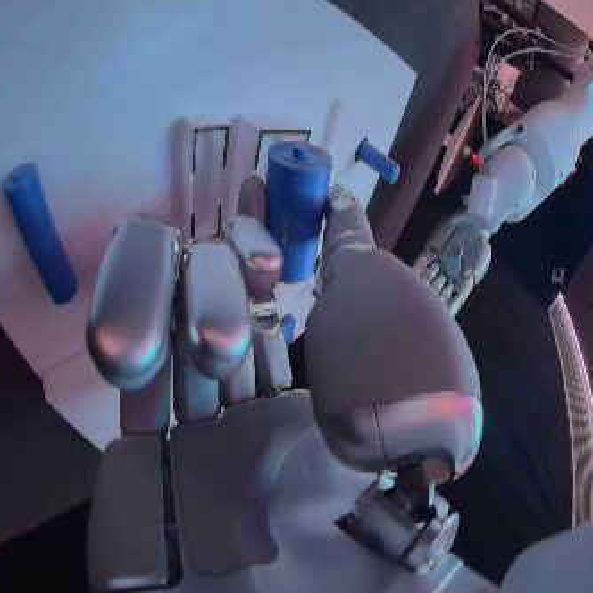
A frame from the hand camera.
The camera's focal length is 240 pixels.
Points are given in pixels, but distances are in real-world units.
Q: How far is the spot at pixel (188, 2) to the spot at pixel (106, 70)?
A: about 4.0 centimeters
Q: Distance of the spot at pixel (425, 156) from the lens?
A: about 44.2 centimeters
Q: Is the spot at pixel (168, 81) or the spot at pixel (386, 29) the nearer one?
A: the spot at pixel (168, 81)
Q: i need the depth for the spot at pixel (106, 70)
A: about 5.6 centimeters
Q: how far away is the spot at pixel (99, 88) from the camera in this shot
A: about 5.8 centimeters
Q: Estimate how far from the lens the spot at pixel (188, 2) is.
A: about 6.0 centimeters
